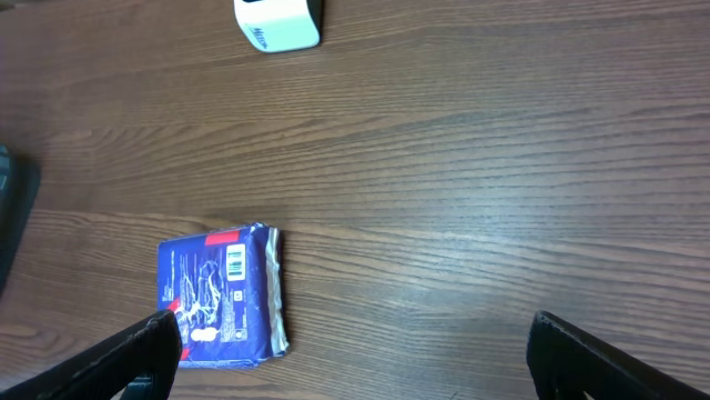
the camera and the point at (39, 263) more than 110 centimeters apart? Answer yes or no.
no
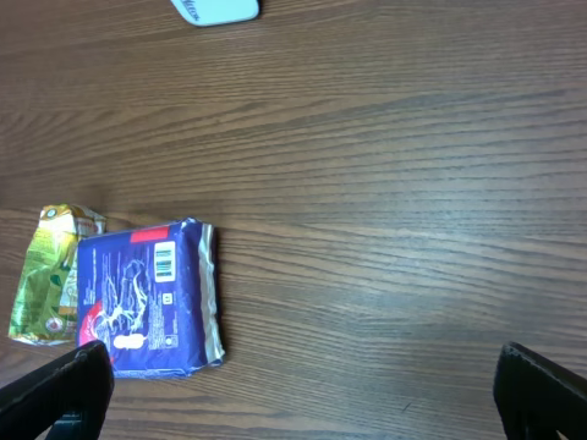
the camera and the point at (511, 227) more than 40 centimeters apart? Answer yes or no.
no
